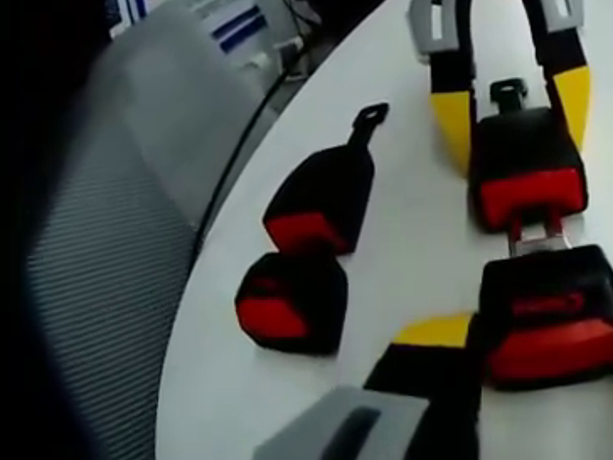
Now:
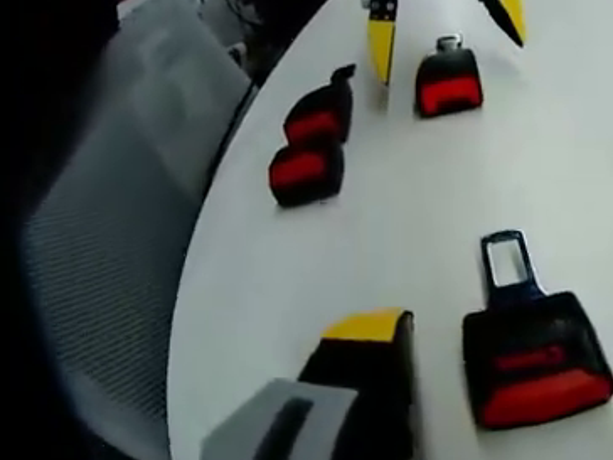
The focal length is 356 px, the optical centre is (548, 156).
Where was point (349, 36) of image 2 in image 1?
[392, 56]
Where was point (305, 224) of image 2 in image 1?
[290, 388]
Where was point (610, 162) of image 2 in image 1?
out of view
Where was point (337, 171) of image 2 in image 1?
[329, 324]
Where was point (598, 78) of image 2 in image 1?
out of view
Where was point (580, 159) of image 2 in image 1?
out of view
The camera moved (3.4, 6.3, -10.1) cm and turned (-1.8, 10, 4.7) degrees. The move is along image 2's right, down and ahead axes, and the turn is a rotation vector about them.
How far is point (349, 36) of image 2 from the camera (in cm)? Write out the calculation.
Match in image 1: (392, 56)
Lens distortion: too large to triangulate
Estimated depth ≈ 43.0 cm
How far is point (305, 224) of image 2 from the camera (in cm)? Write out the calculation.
Match in image 1: (290, 388)
Lens distortion: too large to triangulate
Estimated depth ≈ 18.0 cm
